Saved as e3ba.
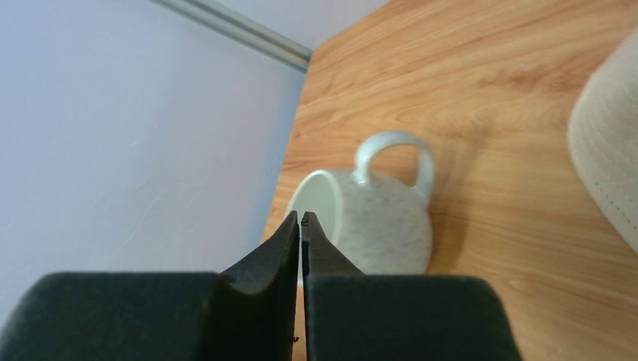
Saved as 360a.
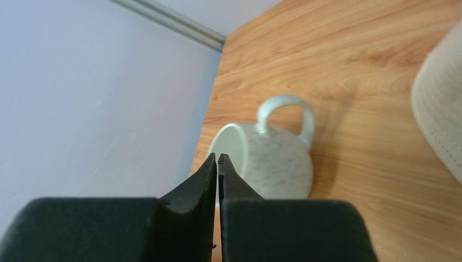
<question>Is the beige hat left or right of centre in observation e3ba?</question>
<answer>right</answer>
